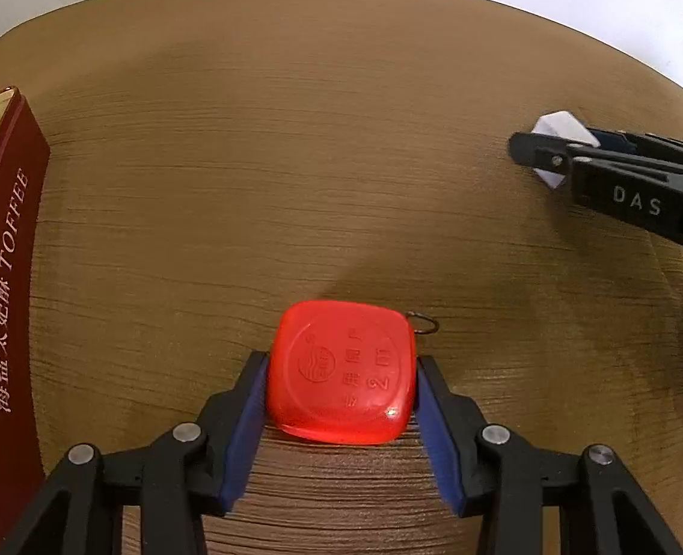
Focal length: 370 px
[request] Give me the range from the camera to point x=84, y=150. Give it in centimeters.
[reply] 17.4 centimetres
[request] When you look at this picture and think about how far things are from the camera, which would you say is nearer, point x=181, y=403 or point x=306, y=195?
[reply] Point x=181, y=403
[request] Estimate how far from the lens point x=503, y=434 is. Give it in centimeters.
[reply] 7.6 centimetres
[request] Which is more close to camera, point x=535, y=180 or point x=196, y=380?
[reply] Point x=196, y=380
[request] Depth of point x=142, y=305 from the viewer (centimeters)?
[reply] 13.9 centimetres
